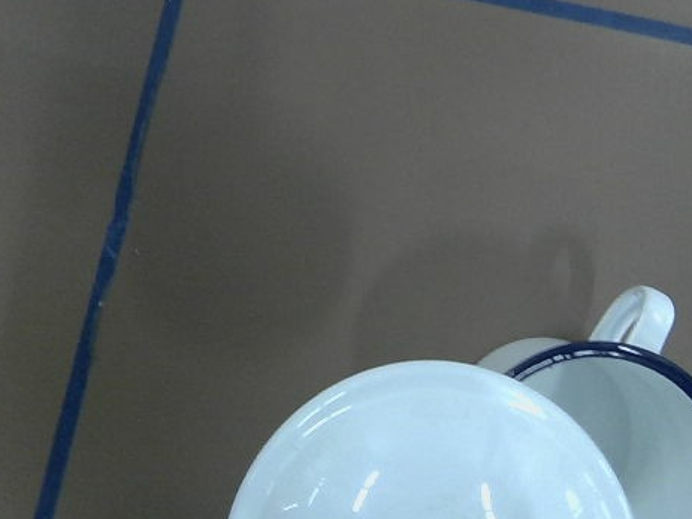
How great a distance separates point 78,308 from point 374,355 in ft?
0.511

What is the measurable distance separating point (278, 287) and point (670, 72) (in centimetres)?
23.8

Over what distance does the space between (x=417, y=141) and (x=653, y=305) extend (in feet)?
0.478

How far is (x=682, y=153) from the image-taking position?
35.7 centimetres

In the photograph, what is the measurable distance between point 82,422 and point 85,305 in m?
0.060

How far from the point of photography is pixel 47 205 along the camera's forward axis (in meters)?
0.376

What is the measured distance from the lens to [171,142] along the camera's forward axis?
14.70 inches

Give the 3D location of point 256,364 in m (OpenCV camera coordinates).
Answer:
(-0.046, 0.054, 0.365)

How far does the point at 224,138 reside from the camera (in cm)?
37.2

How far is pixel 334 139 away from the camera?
36.8 centimetres

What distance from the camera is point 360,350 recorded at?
1.191ft

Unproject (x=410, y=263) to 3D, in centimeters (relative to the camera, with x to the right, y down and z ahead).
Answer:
(3.4, 0.2, 36.4)

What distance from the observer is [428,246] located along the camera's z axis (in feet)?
1.193

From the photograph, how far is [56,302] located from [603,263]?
0.940 ft

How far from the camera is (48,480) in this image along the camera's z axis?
36.8cm

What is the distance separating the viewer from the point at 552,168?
36.1cm

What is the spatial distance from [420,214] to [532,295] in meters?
0.072

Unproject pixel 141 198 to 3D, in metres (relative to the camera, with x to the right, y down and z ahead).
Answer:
(-0.107, -0.032, 0.373)
